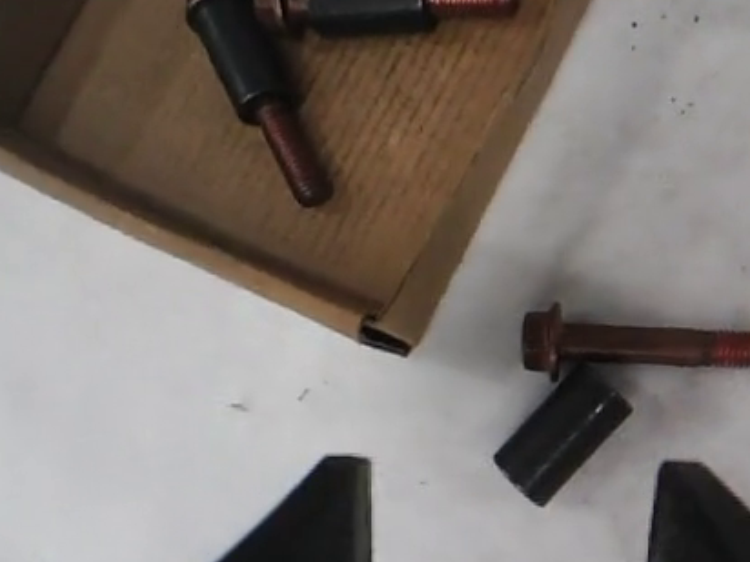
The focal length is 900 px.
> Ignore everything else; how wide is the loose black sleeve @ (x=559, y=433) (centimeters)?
1.7cm
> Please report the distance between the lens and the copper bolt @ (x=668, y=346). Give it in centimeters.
22.6cm
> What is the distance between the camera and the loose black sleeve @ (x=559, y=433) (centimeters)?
22.0cm
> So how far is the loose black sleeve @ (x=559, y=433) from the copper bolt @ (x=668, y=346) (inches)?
1.4in
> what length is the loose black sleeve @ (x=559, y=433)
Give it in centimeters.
3.4cm
